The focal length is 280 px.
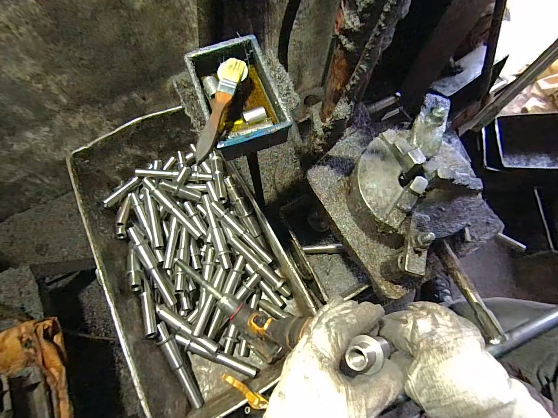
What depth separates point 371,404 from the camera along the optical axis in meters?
0.25

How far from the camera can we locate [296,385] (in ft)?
0.88

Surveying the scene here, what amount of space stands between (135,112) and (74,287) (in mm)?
873

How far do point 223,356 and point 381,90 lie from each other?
1008 millimetres

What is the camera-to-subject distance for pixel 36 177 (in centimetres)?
119.0

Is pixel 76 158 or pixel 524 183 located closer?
pixel 76 158

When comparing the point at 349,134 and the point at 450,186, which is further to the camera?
the point at 349,134

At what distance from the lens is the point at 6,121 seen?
0.94m

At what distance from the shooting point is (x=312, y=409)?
25.2 centimetres

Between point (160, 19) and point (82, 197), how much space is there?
2.226ft

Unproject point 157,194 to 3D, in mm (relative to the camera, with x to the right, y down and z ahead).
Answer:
(-276, -32, 626)

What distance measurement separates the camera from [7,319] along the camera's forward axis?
770mm

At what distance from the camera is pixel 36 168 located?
114.2cm

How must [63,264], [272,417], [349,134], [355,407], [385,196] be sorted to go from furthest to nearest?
[63,264]
[349,134]
[385,196]
[272,417]
[355,407]

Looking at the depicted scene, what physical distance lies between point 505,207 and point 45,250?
225.6cm

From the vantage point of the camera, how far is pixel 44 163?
113.1 centimetres

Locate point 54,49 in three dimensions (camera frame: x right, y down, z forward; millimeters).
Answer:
(-657, -469, 807)

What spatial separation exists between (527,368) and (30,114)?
1465 millimetres

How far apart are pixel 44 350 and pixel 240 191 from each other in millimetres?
648

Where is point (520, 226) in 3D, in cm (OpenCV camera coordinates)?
(118.2, 8.4, 134.9)

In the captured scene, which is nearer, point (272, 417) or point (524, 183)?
point (272, 417)

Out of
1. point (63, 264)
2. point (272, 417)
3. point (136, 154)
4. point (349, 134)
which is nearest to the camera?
point (272, 417)

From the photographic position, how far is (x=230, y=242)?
1.955 feet
